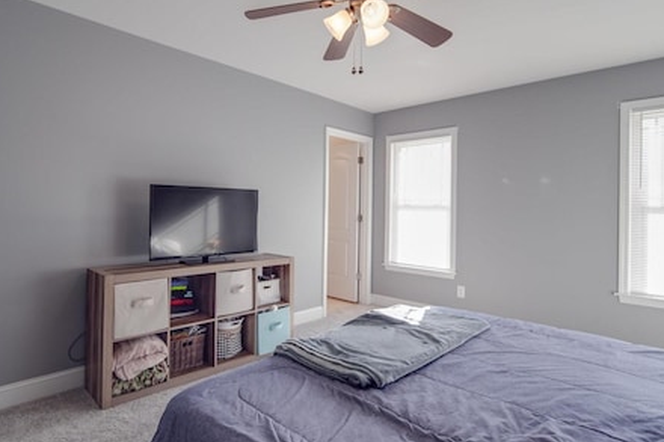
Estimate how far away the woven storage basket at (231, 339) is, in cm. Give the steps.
Edges: (230, 318), (229, 359)
True span ≈ 33.0 cm
Span in the image = sqrt((230 - 229)^2 + (359 - 318)^2) = 41 px
Focal length ≈ 390 px
Distance from the camera = focal length * true span / span in the image = 390 * 33.0 / 41 = 313.9 cm
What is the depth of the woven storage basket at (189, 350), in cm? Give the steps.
Edges: (189, 326), (189, 372)
True span ≈ 34.2 cm
Span in the image = 372 - 326 = 46 px
Distance from the camera = focal length * true span / span in the image = 390 * 34.2 / 46 = 290.0 cm
